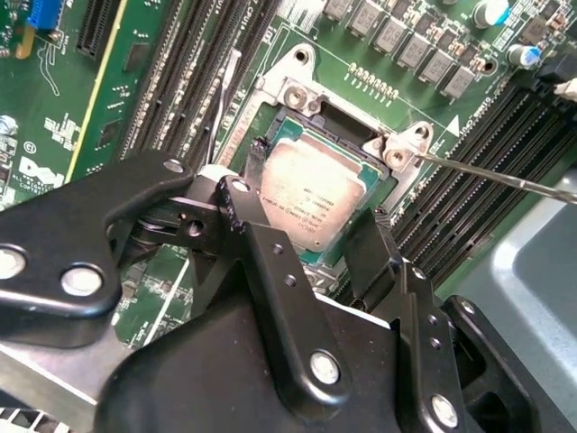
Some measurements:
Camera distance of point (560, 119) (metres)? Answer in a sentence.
The distance between the lens and point (560, 119) is 0.134 metres.
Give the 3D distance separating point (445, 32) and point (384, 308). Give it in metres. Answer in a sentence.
The estimated distance from point (384, 308) to point (445, 32) is 0.099 metres.
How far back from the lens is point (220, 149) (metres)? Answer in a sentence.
The photo places point (220, 149) at a depth of 0.147 metres.
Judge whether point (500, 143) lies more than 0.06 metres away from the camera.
Yep.
